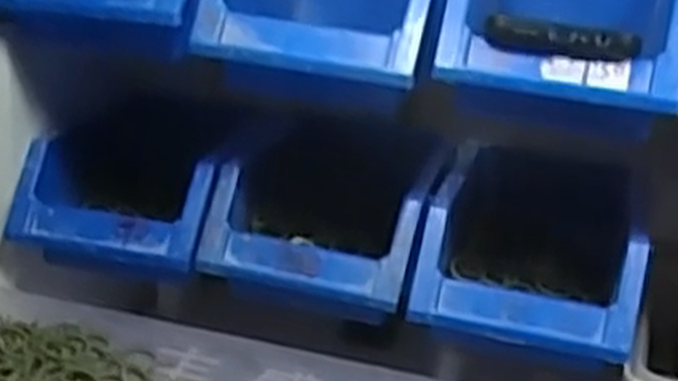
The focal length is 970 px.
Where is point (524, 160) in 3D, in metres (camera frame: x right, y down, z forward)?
(0.122, -0.020, 0.638)

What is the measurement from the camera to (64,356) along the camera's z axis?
1.593 ft

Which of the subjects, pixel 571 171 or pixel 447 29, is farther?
pixel 571 171

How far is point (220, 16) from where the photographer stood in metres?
0.523

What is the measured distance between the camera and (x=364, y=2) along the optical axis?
0.675m

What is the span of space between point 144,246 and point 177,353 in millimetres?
79

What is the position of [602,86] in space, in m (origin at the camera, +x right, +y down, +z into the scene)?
(0.129, -0.050, 0.477)

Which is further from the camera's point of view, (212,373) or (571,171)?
(571,171)

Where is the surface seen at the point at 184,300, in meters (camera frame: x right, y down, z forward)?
(-0.126, 0.090, 0.786)

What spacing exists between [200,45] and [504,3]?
0.213 meters

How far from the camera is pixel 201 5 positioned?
52.3 centimetres

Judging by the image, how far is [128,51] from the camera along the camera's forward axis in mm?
655

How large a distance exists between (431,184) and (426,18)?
0.112m

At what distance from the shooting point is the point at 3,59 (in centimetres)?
57.0

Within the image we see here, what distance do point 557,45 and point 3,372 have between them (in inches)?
12.28

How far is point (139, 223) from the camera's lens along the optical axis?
573 millimetres

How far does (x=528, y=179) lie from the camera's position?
2.083 ft

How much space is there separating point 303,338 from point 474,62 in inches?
14.66

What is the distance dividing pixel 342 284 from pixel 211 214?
0.290ft

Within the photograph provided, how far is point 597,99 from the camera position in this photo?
18.51 inches
